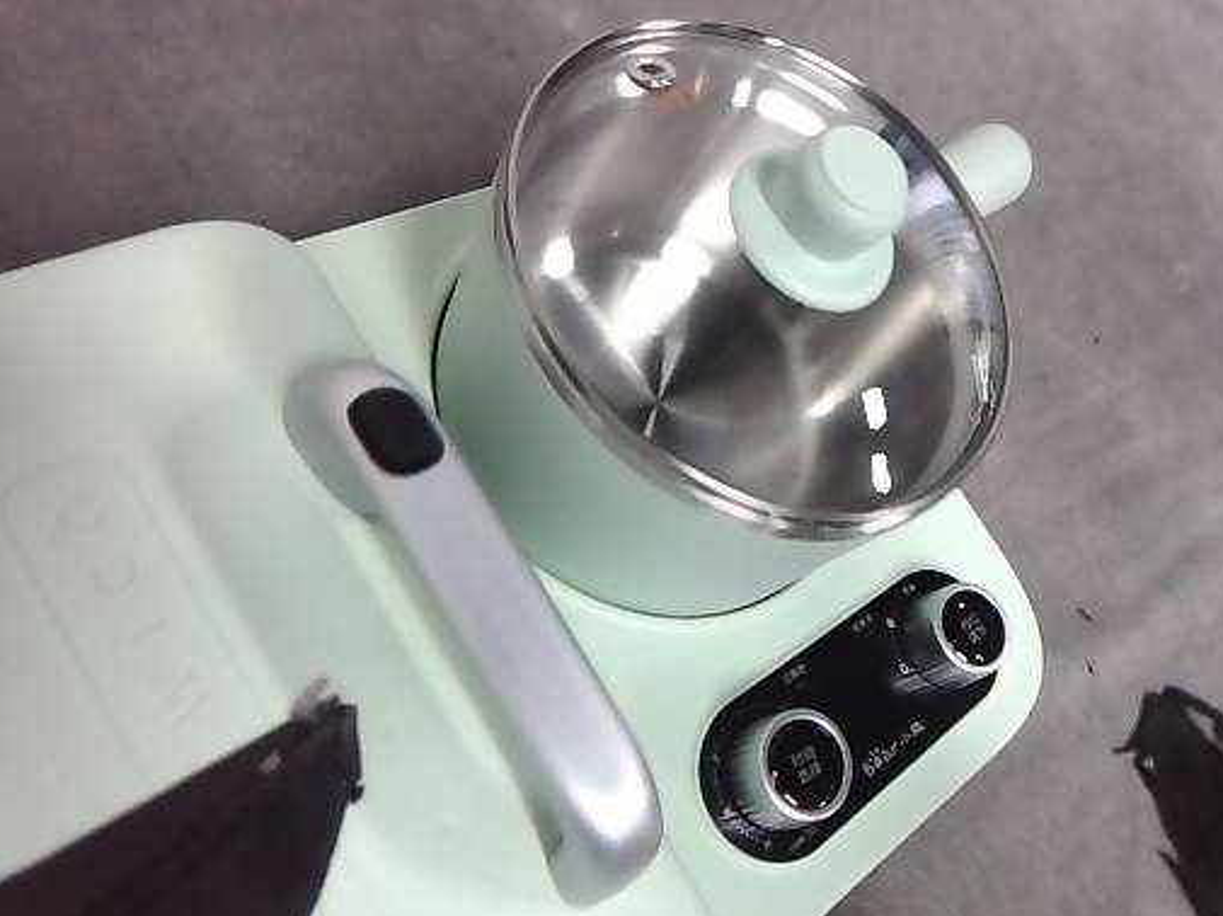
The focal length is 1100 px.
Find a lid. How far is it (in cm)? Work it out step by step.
Position in the image: (751, 258)
Endpoints: (511, 143), (998, 409)
Size in pixels = sqrt((998 - 511)^2 + (409 - 143)^2) = 555 px
Actual size: about 15.4 cm
Distance = focal length * actual size / size in pixels = 1100 * 15.4 / 555 = 30.5 cm
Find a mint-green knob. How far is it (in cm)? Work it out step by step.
Position in the image: (817, 207)
Endpoints: (798, 146), (861, 306)
Size in pixels = sqrt((861 - 798)^2 + (306 - 146)^2) = 172 px
Actual size: about 4.3 cm
Distance = focal length * actual size / size in pixels = 1100 * 4.3 / 172 = 27.5 cm
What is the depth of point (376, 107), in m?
0.43
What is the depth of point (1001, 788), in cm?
44.6
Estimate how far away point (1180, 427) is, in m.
0.58
